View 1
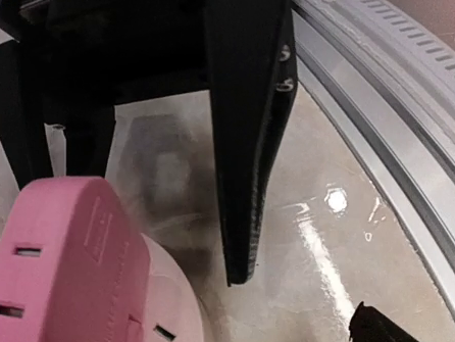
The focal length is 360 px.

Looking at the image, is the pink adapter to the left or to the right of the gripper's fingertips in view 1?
Left
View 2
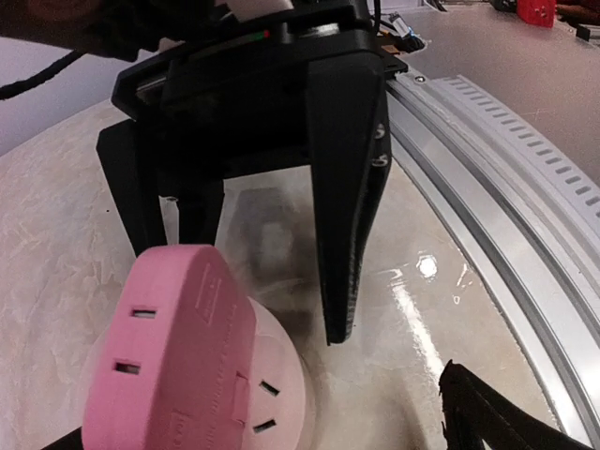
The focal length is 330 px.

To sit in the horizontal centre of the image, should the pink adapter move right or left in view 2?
Right
